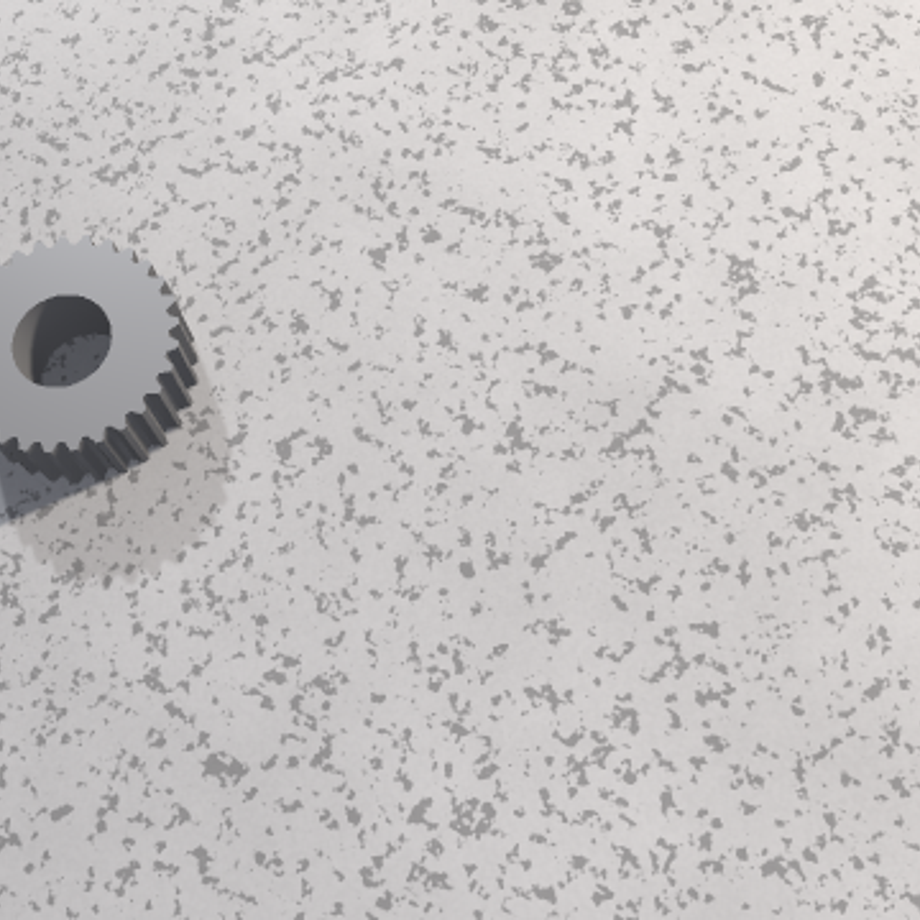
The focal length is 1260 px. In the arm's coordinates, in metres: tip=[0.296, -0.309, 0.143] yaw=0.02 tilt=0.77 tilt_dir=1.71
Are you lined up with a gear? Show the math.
Gear: pixel (57, 315)
Spot straight below the gripper: (467, 881)
Offset right in the picture ≈ -0.059 m
Offset up in the picture ≈ 0.084 m
Picture right, in the arm's axes = (cos(yaw), sin(yaw)) = (cos(0.02), sin(0.02)) = (1.000, 0.020)
Picture up, in the arm's axes = (-sin(yaw), cos(yaw)) = (-0.020, 1.000)
Move = offset right × picture right + offset up × picture up = -0.059 × (1.000, 0.020) + 0.084 × (-0.020, 1.000) = (-0.061, 0.083) m
Goal = tip + move = (0.296, -0.309) + (-0.061, 0.083) = (0.235, -0.226) m
Length of the move = √((-0.061)² + 0.083²) = 0.103 m
Lined up (within 0.02 m)? 0.103 ≥ 0.02, so no
